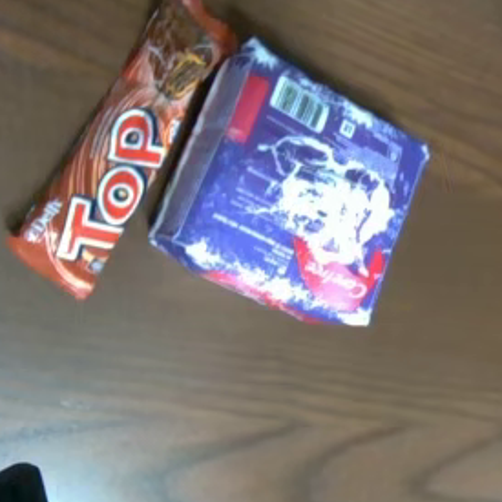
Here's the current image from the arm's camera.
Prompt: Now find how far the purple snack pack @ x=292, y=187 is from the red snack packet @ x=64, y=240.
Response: It comes to 4.7 inches.

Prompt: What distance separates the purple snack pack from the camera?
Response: Approximately 12.5 inches.

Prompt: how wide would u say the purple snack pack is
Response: About 5.1 inches across.

